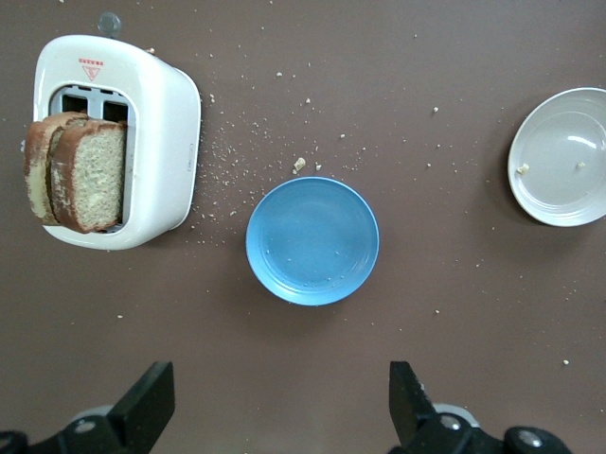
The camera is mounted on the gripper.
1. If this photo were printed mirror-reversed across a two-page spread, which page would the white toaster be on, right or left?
right
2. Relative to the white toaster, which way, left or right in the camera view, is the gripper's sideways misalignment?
right
